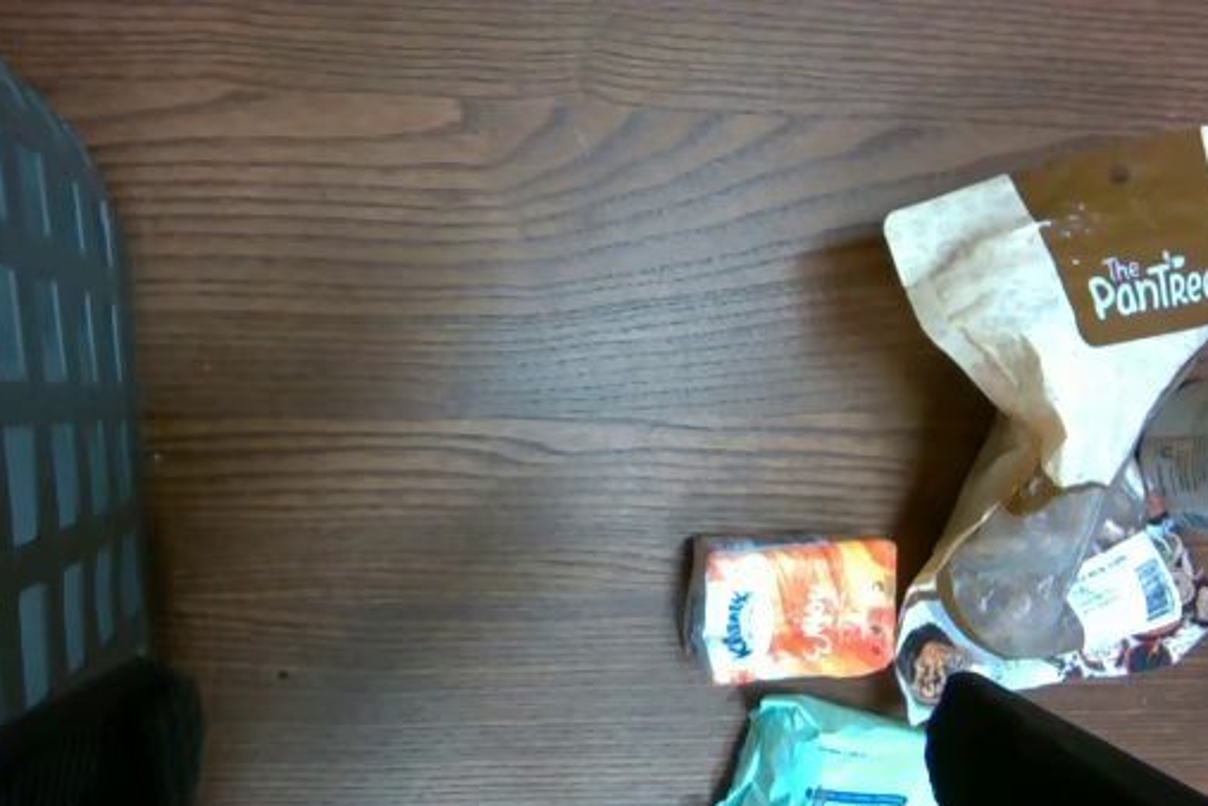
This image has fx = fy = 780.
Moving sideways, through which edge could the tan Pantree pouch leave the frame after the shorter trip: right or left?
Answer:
Right.
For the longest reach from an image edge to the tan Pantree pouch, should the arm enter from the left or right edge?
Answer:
Left.
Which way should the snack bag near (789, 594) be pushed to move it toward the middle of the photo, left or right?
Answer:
Left.
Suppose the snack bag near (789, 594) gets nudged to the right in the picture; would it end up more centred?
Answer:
No.
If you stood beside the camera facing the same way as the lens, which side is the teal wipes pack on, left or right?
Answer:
Right.
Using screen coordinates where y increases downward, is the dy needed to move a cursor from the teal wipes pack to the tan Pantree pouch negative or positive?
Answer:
Negative.
